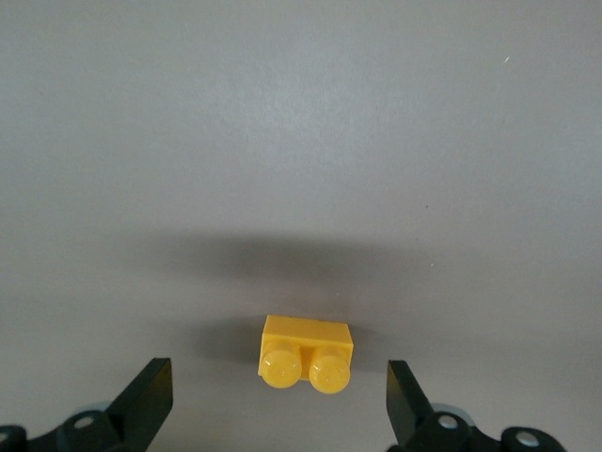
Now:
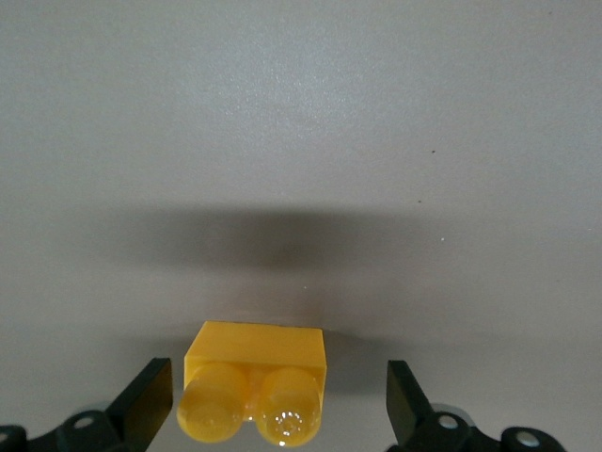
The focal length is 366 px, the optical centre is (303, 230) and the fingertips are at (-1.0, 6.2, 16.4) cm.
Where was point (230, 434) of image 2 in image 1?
[293, 383]
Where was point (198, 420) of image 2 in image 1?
[275, 372]
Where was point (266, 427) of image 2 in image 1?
[316, 378]
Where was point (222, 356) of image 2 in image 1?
[284, 336]
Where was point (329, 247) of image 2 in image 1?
[352, 267]
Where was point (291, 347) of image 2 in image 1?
[328, 334]
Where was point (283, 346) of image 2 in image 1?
[323, 332]
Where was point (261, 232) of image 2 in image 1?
[302, 254]
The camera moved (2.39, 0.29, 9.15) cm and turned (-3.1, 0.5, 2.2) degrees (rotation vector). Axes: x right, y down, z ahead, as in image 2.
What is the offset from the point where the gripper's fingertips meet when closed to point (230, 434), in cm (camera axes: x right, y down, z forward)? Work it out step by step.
Match in image 1: (293, 383)
Lens distortion: small
Corrected for the turn = (293, 383) rotated by (3.1, -0.5, -2.2) degrees = (295, 361)
Parallax in y = 361 - 434 = -73 px
Pixels from centre = 361 - 230 = 131 px
Depth = (focal length · move down - pixels from centre · move ahead) / parallax = (366 · 0.29 - 131 · 9.15) / (-73) = (106.14 - 1198.65) / (-73) = -1092.51 / (-73) = 15.0 cm
Right of the camera = (x - centre x) · depth / focal length = (230 - 303) · 15.0 / 366 = -3.0 cm
Down from the camera = (y - centre y) · depth / focal length = (434 - 230) · 15.0 / 366 = 8.4 cm
From the fingertips = (right, down, depth) - fingertips = (-3.0, 8.4, 15.0) - (-1.0, 6.2, 16.4) = (-2.0, 2.2, -1.4) cm
If I closed now, would that point be between the fingertips? no
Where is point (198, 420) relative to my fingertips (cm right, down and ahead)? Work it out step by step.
Match in image 1: (275, 372)
Lens distortion: small
Corrected for the turn = (275, 372) rotated by (3.1, -0.5, -2.2) degrees = (277, 351)
Parallax in x = 277 - 198 = 79 px
Pixels from centre = 277 - 303 = -26 px
Depth = (focal length · move right - pixels from centre · move ahead) / parallax = (366 · 2.39 - (-26) · 9.15) / 79 = (874.74 - (-237.9)) / 79 = 1112.64 / 79 = 14.1 cm
Right of the camera = (x - centre x) · depth / focal length = (198 - 303) · 14.1 / 366 = -4.0 cm
Down from the camera = (y - centre y) · depth / focal length = (420 - 230) · 14.1 / 366 = 7.3 cm
From the fingertips = (right, down, depth) - fingertips = (-4.0, 7.3, 14.1) - (-1.0, 6.2, 16.4) = (-3.0, 1.1, -2.3) cm
If I closed now, would that point be between the fingertips? maybe
